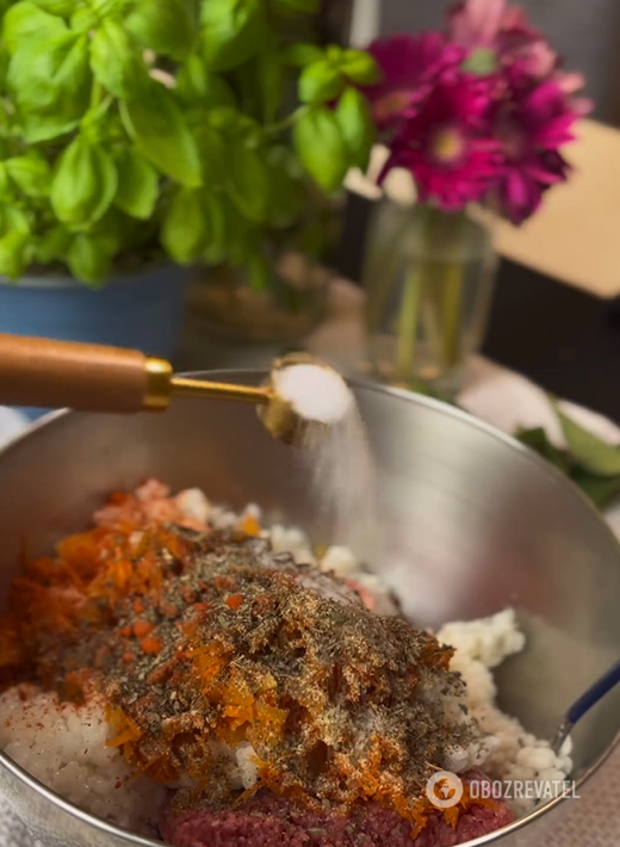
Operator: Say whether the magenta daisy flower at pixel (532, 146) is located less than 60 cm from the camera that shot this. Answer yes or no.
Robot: no
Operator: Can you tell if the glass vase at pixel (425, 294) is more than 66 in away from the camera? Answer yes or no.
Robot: no
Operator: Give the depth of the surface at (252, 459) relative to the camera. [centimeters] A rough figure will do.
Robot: 79 cm
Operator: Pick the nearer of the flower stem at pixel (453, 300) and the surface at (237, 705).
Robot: the surface at (237, 705)
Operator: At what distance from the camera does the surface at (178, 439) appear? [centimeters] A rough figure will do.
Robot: 78 cm
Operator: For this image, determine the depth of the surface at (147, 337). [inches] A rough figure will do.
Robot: 33 in
